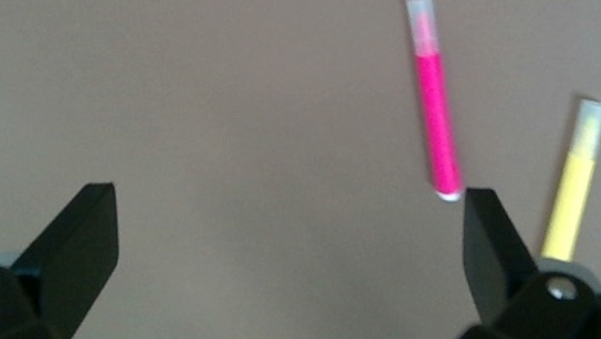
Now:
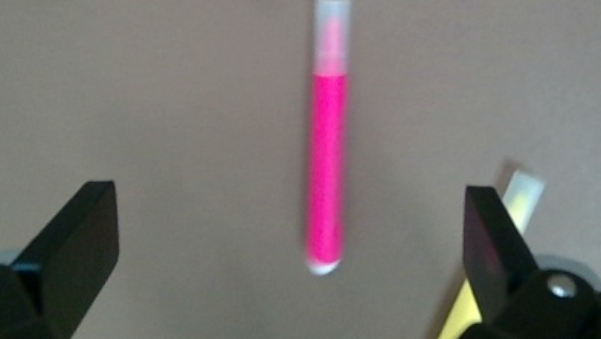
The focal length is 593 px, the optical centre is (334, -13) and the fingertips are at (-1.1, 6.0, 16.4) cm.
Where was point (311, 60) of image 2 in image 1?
[411, 45]
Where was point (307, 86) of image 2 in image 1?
[412, 64]
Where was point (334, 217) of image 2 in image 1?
[452, 157]
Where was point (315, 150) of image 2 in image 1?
[427, 112]
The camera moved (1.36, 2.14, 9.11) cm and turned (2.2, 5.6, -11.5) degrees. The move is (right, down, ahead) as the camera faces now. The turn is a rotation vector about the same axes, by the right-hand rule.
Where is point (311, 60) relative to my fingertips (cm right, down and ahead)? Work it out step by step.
Match in image 1: (411, 45)
Lens distortion: small
With the camera's turn undone = (411, 45) rotated by (-2.2, -5.6, 11.5) degrees = (338, 76)
Shift in x = 338 - 311 = 27 px
Pixels from centre = 338 - 334 = 4 px
Depth = (focal length * move right - pixels from centre * move ahead) / shift = (593 * 1.36 - 4 * 9.11) / 27 = (806.48 - 36.44) / 27 = 770.04 / 27 = 28.5 cm
Right of the camera = (x - centre x) * depth / focal length = (311 - 334) * 28.5 / 593 = -1.1 cm
Down from the camera = (y - centre y) * depth / focal length = (60 - (-13)) * 28.5 / 593 = 3.5 cm
Offset = (right, down, depth) - fingertips = (-1.1, 3.5, 28.5) - (-1.1, 6.0, 16.4) = (0.0, -2.5, 12.1) cm
Between the fingers? no
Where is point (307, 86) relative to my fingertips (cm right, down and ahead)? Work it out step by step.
Match in image 1: (412, 64)
Lens distortion: small
With the camera's turn undone = (412, 64) rotated by (-2.2, -5.6, 11.5) degrees = (335, 95)
Shift in x = 335 - 307 = 28 px
Pixels from centre = 335 - 334 = 1 px
Depth = (focal length * move right - pixels from centre * move ahead) / shift = (593 * 1.36 - 1 * 9.11) / 28 = (806.48 - 9.11) / 28 = 797.37 / 28 = 28.5 cm
Right of the camera = (x - centre x) * depth / focal length = (307 - 334) * 28.5 / 593 = -1.3 cm
Down from the camera = (y - centre y) * depth / focal length = (86 - (-13)) * 28.5 / 593 = 4.8 cm
Offset = (right, down, depth) - fingertips = (-1.3, 4.8, 28.5) - (-1.1, 6.0, 16.4) = (-0.2, -1.2, 12.1) cm
Between the fingers? no
